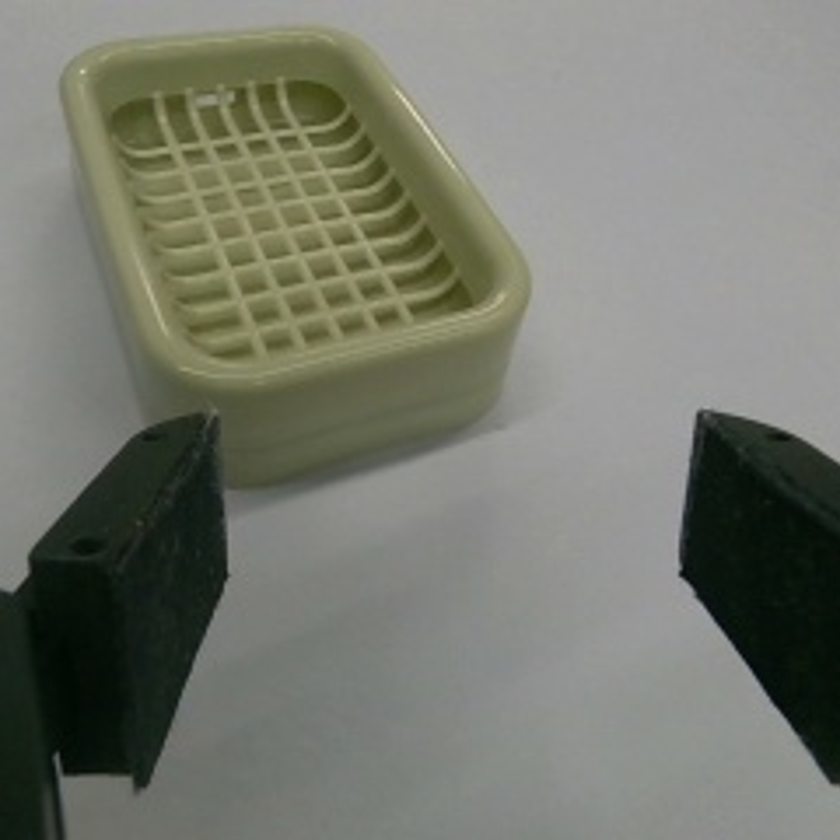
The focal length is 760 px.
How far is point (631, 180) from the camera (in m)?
0.242
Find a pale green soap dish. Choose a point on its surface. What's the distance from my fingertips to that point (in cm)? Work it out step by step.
Where the fingertips would meet: pixel (443, 463), depth ~ 11.2 cm
Pale green soap dish: pixel (316, 264), depth ~ 18.3 cm
Ahead = object depth - fingertip depth = 18.3 - 11.2 = 7.1 cm
Right of the fingertips ~ -2.4 cm
Down from the fingertips ~ -4.4 cm
Distance = sqrt(ahead**2 + right**2 + down**2) = sqrt(7.1**2 + (-2.4)**2 + (-4.4)**2) = 8.7 cm
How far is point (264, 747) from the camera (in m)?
0.131
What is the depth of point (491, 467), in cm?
17.1
